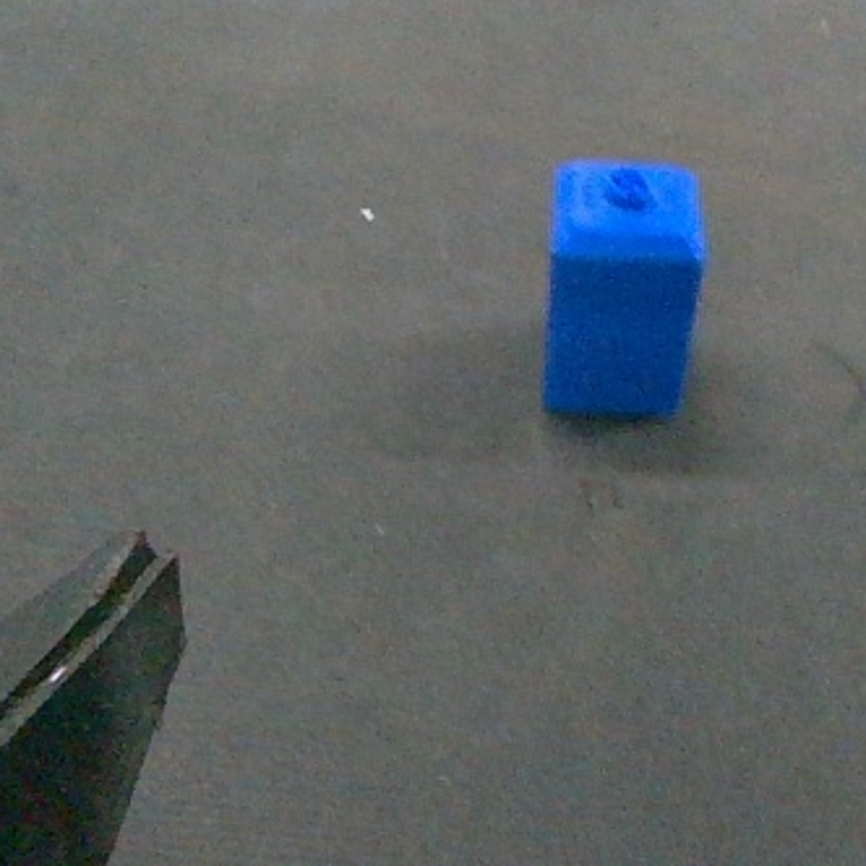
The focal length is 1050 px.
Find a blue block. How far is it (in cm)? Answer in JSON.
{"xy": [627, 290], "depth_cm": 30.8}
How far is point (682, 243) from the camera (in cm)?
30.0
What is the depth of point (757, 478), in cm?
32.5
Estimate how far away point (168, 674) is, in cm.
9.7
